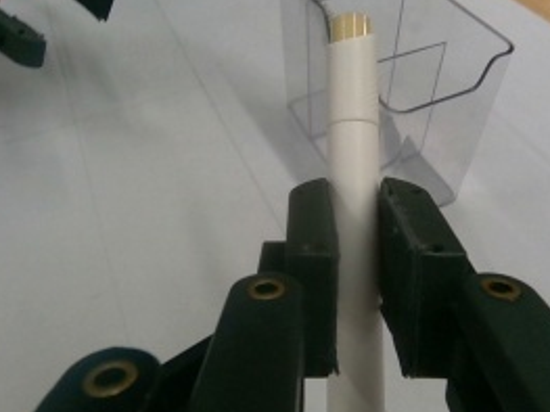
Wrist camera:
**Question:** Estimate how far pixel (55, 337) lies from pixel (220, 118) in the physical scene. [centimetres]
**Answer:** Close to 16.8 cm.

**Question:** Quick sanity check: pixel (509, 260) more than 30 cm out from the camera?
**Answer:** No

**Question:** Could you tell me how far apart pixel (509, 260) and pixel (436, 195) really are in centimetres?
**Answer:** It comes to 5.1 cm.

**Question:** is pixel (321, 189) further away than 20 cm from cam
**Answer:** No

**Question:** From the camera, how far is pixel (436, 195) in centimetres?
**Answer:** Approximately 24.5 cm.

